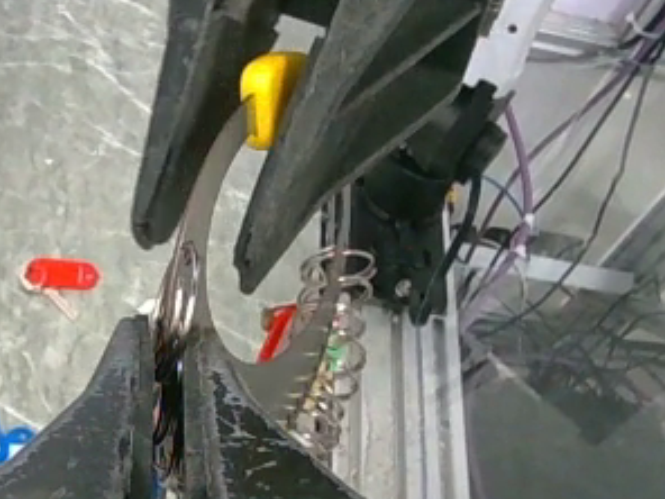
<question>What's the camera's distance to the surface at x=268, y=189, in centimeters? Just the number.</question>
<answer>16.4</answer>
<question>Where along the depth axis is the surface at x=93, y=318, counting from the camera, in centimeters? Just the number.</question>
<answer>57.6</answer>
<question>Camera distance of the surface at x=257, y=338, in centimeters? Just the number.</question>
<answer>60.3</answer>
<question>Say the depth of the surface at x=410, y=342. Use centimeters. Just the number.</question>
<answer>63.5</answer>
<question>What depth does the camera see the surface at x=214, y=279 at, in centimeters? Just the number.</question>
<answer>62.1</answer>
<question>dist the surface at x=93, y=318 to the surface at x=257, y=338, in centimeters? Just the number.</question>
<answer>11.2</answer>
<question>From where this photo was taken, how far away is the surface at x=329, y=32, in centimeters? Just the number.</question>
<answer>15.9</answer>
